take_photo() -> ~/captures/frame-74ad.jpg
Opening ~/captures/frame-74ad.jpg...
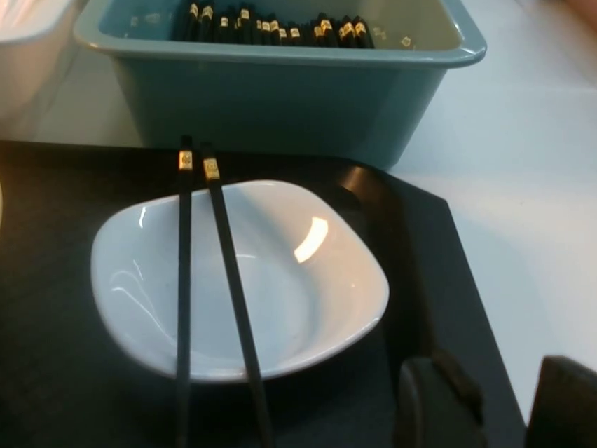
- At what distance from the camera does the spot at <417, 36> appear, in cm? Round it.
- It's 47 centimetres away.
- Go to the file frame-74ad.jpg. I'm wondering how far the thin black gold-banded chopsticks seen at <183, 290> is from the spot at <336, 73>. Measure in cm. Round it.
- The distance is about 15 centimetres.
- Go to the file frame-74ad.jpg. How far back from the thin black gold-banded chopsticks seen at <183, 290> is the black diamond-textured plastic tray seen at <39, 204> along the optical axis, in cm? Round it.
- I'd say 7 centimetres.
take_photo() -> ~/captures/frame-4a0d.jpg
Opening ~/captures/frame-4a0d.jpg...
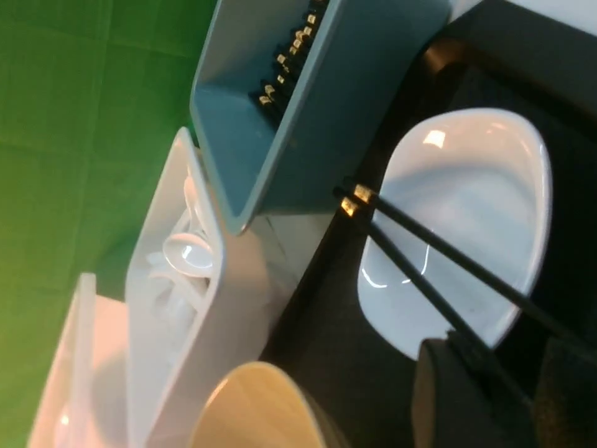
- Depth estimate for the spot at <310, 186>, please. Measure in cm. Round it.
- 42 centimetres or so.
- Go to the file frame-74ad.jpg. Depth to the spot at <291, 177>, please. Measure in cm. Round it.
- About 40 centimetres from the camera.
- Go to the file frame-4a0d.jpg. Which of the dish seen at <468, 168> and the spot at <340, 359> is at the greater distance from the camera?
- I think the spot at <340, 359>.
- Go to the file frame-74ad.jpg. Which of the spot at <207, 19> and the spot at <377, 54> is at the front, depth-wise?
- The spot at <377, 54> is closer to the camera.
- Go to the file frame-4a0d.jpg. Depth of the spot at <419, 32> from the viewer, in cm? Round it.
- 39 centimetres, roughly.
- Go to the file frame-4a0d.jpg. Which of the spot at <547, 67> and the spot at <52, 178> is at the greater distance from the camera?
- The spot at <52, 178>, I'd say.
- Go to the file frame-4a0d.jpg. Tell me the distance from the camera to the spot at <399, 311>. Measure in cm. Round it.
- I'd estimate 31 centimetres.
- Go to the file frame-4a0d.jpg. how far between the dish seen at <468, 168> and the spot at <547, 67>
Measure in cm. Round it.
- roughly 7 centimetres
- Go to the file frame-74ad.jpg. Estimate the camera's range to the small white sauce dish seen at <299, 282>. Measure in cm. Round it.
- 33 centimetres from the camera.
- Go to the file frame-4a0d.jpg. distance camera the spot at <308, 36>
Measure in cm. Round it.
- Around 56 centimetres.
